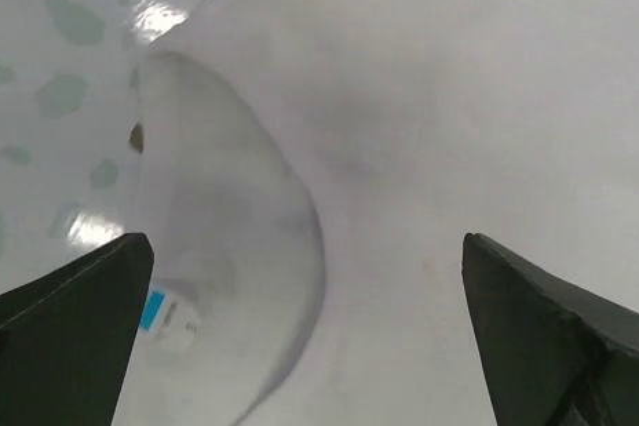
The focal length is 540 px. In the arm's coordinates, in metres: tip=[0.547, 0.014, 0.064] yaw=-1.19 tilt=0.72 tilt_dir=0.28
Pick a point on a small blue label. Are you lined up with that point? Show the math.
Small blue label: at (164, 310)
Going straight down, the gripper lands at: (297, 205)
Offset right in the picture ≈ -0.049 m
Offset up in the picture ≈ -0.040 m
Picture right, in the arm's axes = (cos(yaw), sin(yaw)) = (cos(-1.19), sin(-1.19)) = (0.372, -0.928)
Picture up, in the arm's axes = (-sin(yaw), cos(yaw)) = (0.928, 0.372)
Move = offset right · picture right + offset up · picture up = -0.049 · (0.372, -0.928) + (-0.040) · (0.928, 0.372) = (-0.055, 0.031) m
Target = tip + move = (0.547, 0.014) + (-0.055, 0.031) = (0.492, 0.045) m
Length of the move = √((-0.055)² + 0.031²) = 0.063 m
Lined up (within 0.02 m)? 0.063 ≥ 0.02, so no
